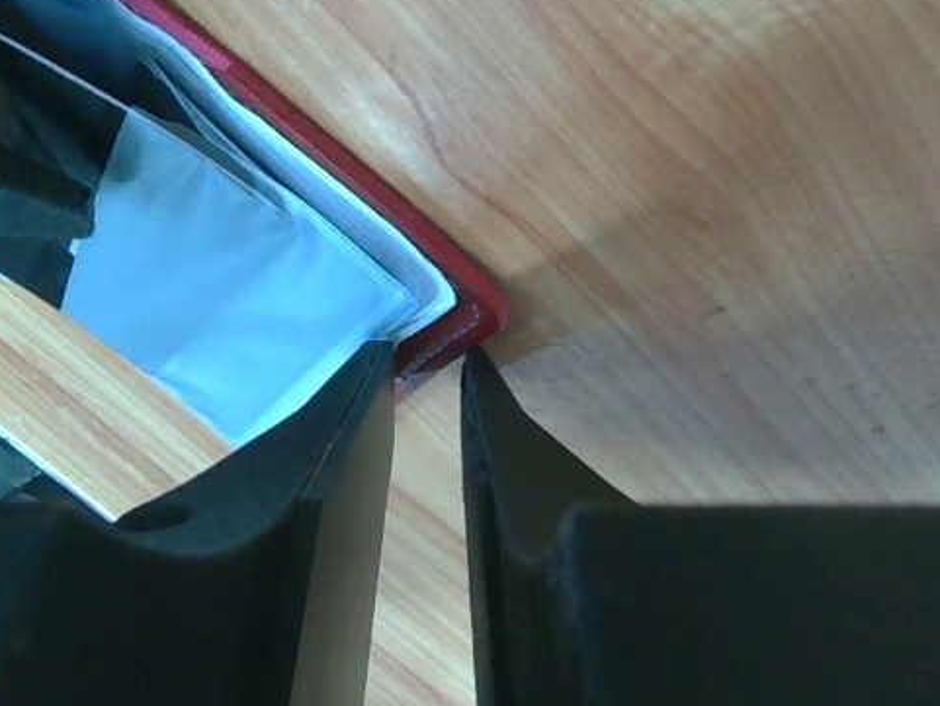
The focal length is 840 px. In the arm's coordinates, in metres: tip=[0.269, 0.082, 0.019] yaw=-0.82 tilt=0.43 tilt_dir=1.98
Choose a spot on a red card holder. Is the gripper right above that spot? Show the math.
Red card holder: at (471, 321)
Going straight down, the gripper lands at: (422, 358)
Offset right in the picture ≈ 0.009 m
Offset up in the picture ≈ 0.013 m
Picture right, in the arm's axes = (cos(yaw), sin(yaw)) = (cos(-0.82), sin(-0.82)) = (0.682, -0.731)
Picture up, in the arm's axes = (-sin(yaw), cos(yaw)) = (0.731, 0.682)
Move = offset right × picture right + offset up × picture up = 0.009 × (0.682, -0.731) + 0.013 × (0.731, 0.682) = (0.016, 0.002) m
Goal = tip + move = (0.269, 0.082) + (0.016, 0.002) = (0.285, 0.084) m
Length of the move = √(0.016² + 0.002²) = 0.016 m
Lined up (within 0.02 m)? 0.016 < 0.02, so yes
